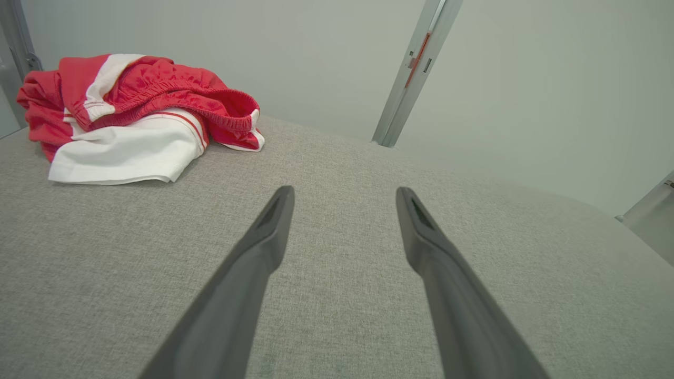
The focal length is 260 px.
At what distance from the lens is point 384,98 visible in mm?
708

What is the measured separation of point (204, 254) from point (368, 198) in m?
0.185

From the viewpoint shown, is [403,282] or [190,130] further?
[190,130]

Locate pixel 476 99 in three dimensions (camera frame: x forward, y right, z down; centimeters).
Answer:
(70.3, 38.4, -22.5)

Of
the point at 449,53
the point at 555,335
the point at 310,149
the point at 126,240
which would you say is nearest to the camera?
the point at 126,240

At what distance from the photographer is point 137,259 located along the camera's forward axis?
186 mm

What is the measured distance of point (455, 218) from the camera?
0.330m

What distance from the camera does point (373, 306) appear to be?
209mm

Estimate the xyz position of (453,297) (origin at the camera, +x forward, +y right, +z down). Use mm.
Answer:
(63, 29, 29)

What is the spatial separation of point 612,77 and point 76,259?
1101mm

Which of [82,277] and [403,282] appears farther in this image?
[403,282]

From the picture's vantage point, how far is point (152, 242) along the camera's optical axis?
19.9cm

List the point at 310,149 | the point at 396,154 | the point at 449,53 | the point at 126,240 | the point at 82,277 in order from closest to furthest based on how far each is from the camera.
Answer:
the point at 82,277 < the point at 126,240 < the point at 310,149 < the point at 396,154 < the point at 449,53

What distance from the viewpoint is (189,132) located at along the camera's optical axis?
26.8 cm

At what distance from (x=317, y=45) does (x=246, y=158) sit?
450 millimetres

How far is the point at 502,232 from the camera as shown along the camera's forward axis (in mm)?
336

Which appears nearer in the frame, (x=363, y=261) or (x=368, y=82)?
(x=363, y=261)

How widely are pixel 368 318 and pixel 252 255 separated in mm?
163

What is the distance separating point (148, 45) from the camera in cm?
64.1

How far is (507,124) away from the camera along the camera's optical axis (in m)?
0.740

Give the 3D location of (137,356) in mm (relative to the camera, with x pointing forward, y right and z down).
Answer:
(147, -120, 106)

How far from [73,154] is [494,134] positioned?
0.897 meters

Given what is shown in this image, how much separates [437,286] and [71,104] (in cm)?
33.5
